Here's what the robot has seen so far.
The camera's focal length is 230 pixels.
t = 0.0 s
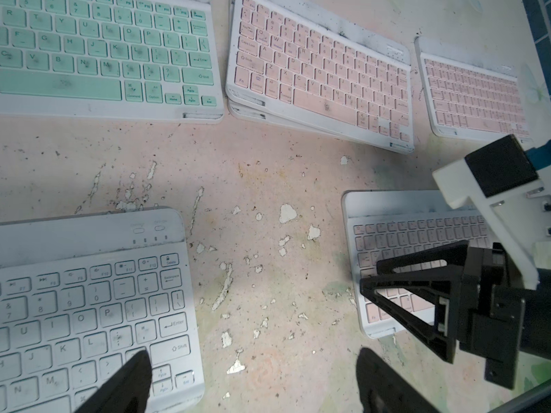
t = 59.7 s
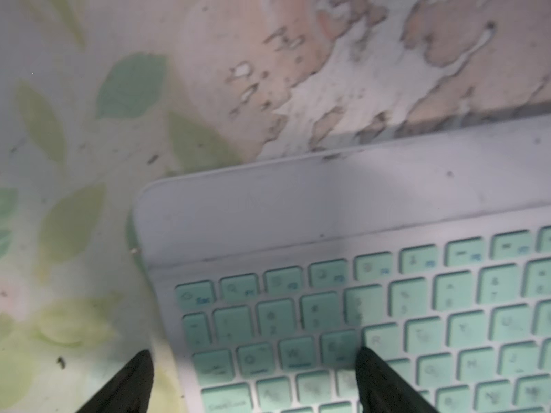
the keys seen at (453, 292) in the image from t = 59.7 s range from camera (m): 0.10
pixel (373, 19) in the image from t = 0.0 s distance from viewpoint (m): 0.34
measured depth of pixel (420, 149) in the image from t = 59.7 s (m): 0.09
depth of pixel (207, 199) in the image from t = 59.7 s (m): 0.08
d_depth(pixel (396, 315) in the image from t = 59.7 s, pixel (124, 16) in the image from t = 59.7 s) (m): 0.03
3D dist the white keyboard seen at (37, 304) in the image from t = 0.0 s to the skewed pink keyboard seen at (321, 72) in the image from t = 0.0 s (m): 0.33
